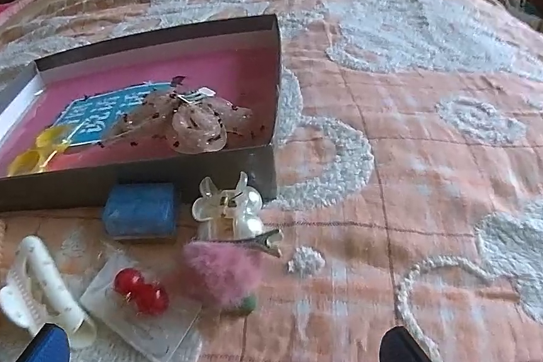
**Question:** Can I get the width of the pink fluffy pom-pom clip at (226,274)?
**Answer:** About 3.9 cm.

**Question:** Judging from the image, how far is the small blue box at (138,211) from the pink fluffy pom-pom clip at (226,274)?
**Answer:** About 7.1 cm.

**Question:** What's the camera's distance to the bedspread at (467,194)?
**Answer:** About 20.9 cm.

